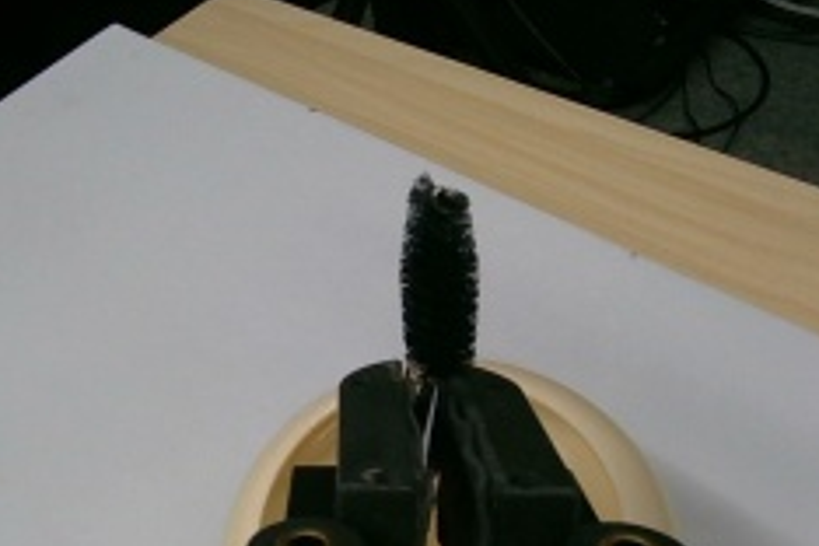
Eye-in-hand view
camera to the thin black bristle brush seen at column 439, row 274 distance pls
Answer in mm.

100

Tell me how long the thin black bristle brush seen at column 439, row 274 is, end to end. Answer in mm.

27

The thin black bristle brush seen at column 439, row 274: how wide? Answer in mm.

10

